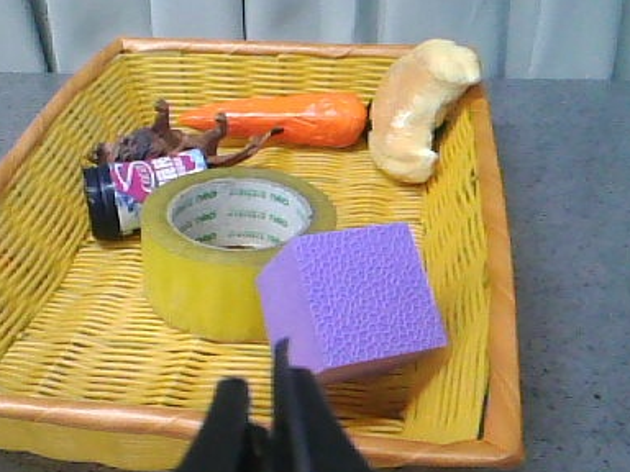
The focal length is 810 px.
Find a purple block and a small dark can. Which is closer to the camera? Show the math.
Purple block: pixel (355, 302), depth: about 35.4 cm
Small dark can: pixel (135, 189), depth: about 50.0 cm
Depths: 35.4 < 50.0
Answer: purple block
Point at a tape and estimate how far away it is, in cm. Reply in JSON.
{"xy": [217, 249], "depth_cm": 41.9}
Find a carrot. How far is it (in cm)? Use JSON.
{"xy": [274, 120], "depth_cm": 60.5}
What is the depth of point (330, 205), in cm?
45.9
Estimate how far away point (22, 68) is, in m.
0.795
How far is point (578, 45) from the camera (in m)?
0.733
